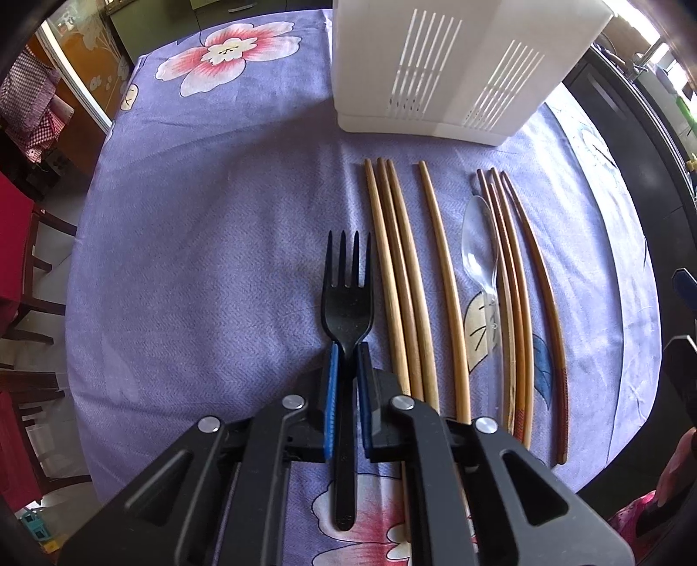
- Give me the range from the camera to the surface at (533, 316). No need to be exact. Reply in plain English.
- Roughly 141 mm.
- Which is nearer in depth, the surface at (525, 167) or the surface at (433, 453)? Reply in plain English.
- The surface at (433, 453) is the nearer one.
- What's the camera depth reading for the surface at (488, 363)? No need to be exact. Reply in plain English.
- I'd estimate 133 mm.
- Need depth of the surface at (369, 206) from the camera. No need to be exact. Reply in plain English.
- 147 mm or so.
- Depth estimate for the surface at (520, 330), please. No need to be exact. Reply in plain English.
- Its depth is about 135 mm.
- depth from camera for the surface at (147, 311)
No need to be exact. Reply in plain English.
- Maybe 127 mm.
